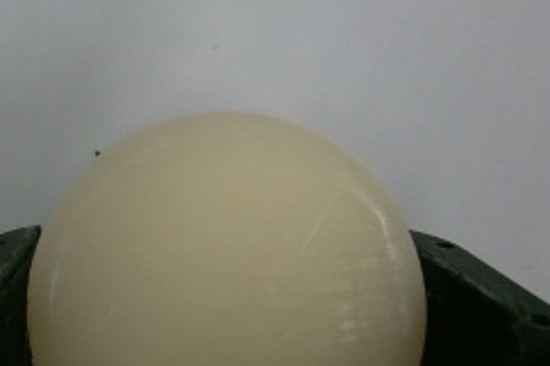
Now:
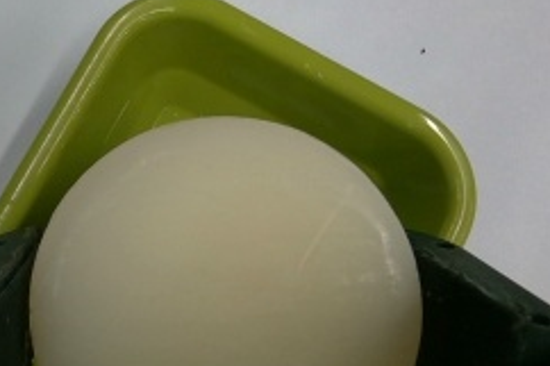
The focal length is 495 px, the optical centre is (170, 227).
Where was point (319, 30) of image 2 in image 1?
out of view
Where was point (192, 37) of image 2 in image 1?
out of view
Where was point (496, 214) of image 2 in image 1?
out of view
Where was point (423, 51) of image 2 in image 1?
out of view
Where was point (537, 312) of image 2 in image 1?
on the gripper
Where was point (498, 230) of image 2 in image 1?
out of view
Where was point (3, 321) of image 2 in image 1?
on the gripper
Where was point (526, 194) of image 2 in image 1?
out of view
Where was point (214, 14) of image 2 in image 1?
out of view
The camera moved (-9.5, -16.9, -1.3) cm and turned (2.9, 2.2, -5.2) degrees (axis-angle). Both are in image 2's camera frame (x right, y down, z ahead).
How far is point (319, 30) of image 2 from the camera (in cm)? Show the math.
Same point in image 1: out of view, so can't triangulate
Depth by eye ≈ 14.9 cm
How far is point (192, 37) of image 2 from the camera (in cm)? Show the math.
Same point in image 1: out of view, so can't triangulate
Depth by eye ≈ 11.8 cm
